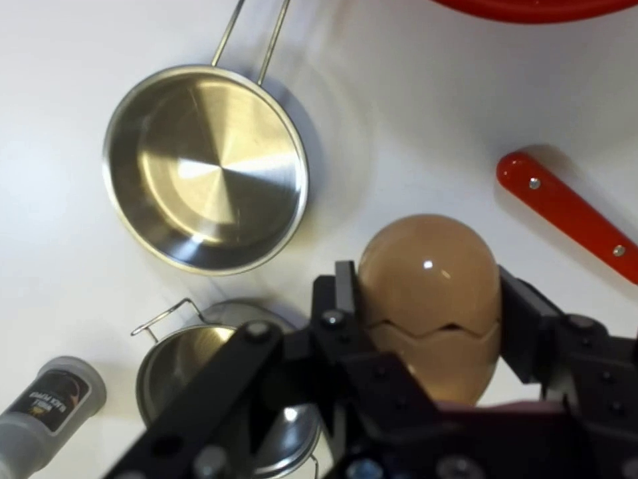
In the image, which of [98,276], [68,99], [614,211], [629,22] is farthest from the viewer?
[98,276]

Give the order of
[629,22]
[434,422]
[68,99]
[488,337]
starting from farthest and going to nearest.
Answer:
[68,99] → [629,22] → [488,337] → [434,422]

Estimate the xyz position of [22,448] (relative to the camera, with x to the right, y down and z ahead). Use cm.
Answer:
(-16.0, 11.4, 26.8)

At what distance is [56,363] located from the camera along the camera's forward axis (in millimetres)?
321

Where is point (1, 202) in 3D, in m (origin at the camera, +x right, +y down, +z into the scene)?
(-0.187, -0.022, 0.292)

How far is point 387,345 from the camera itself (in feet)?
0.485

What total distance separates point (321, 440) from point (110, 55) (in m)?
0.254

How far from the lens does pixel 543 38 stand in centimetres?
21.4

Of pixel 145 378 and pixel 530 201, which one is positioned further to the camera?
pixel 145 378

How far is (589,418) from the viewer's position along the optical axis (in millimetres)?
84

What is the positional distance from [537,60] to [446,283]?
134 millimetres

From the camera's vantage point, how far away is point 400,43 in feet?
0.738

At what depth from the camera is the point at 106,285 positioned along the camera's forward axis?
0.300m

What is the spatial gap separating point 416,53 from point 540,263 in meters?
0.123

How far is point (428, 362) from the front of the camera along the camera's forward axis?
0.477 ft

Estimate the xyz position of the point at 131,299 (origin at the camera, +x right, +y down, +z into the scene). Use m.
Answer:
(-0.114, 0.037, 0.301)

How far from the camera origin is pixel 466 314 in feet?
0.468

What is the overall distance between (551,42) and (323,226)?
13.7cm

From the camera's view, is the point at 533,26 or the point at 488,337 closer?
the point at 488,337

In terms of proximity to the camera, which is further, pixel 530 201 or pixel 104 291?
pixel 104 291

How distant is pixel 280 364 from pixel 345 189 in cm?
15.2

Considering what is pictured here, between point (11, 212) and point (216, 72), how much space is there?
0.168 meters

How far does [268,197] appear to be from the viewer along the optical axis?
256 mm
